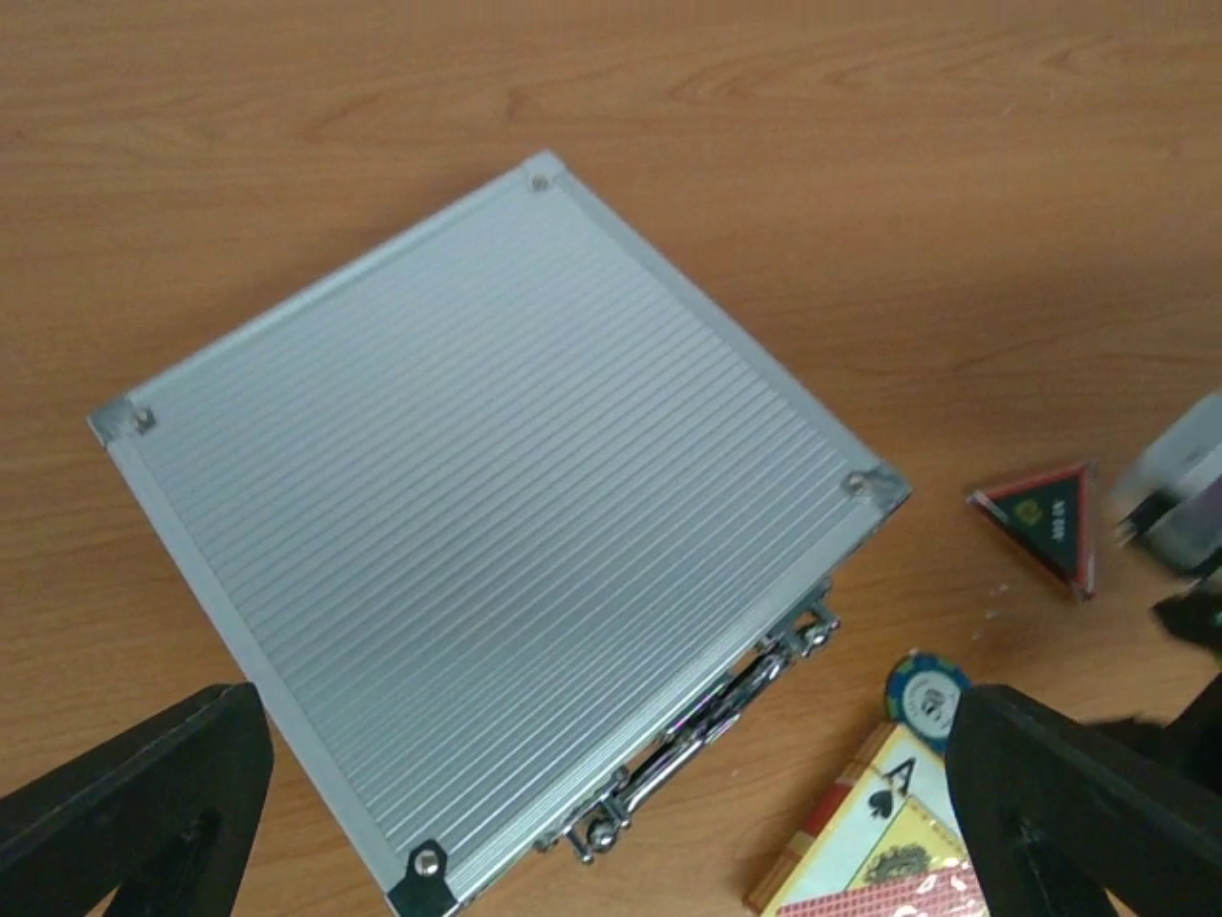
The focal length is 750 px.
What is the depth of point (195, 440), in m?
0.252
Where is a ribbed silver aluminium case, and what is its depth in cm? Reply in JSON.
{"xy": [497, 516], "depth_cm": 24.4}
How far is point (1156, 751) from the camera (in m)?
0.199
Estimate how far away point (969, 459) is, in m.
0.357
